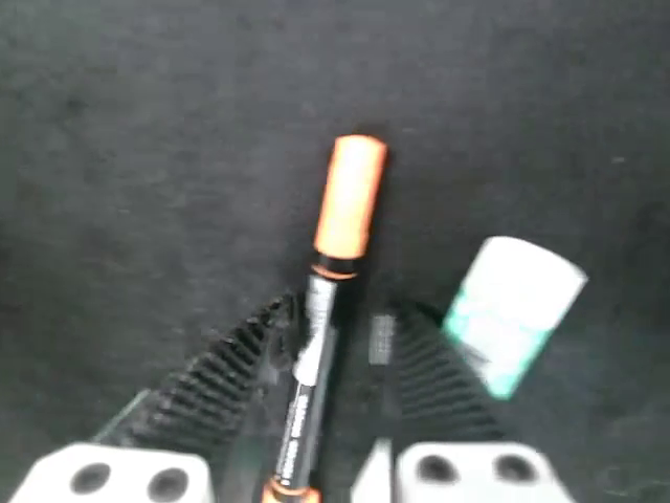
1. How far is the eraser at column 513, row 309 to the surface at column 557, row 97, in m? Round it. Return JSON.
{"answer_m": 0.05}
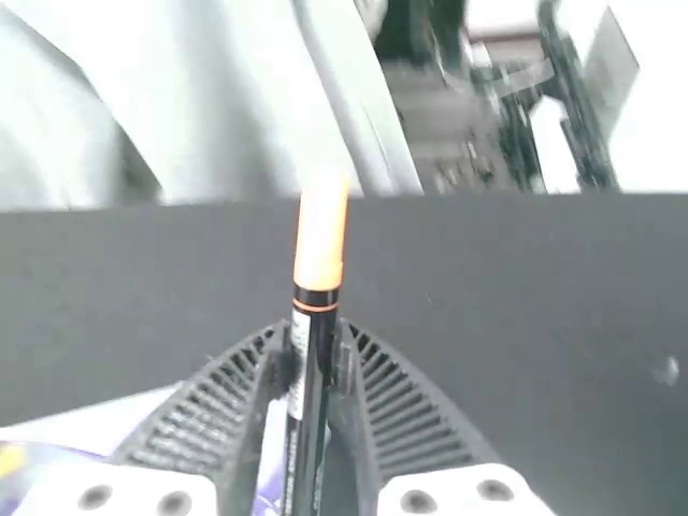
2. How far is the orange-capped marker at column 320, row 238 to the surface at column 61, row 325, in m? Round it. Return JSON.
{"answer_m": 0.44}
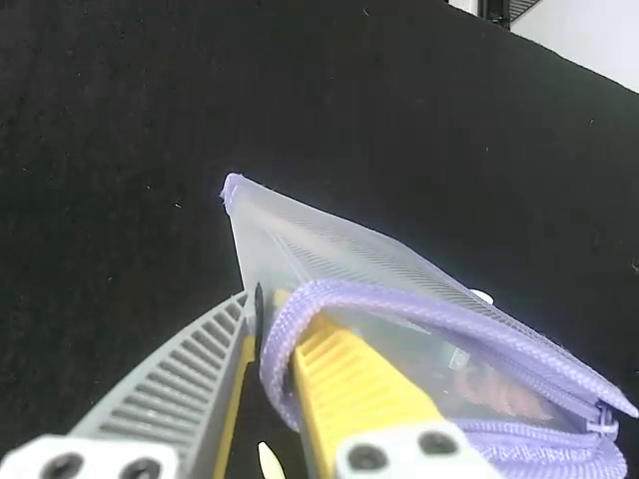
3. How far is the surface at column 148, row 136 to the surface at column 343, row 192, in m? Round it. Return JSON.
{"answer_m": 0.13}
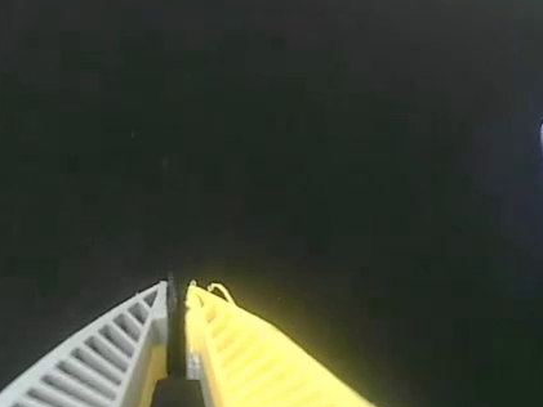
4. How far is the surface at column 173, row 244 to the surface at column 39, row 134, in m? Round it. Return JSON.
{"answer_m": 0.09}
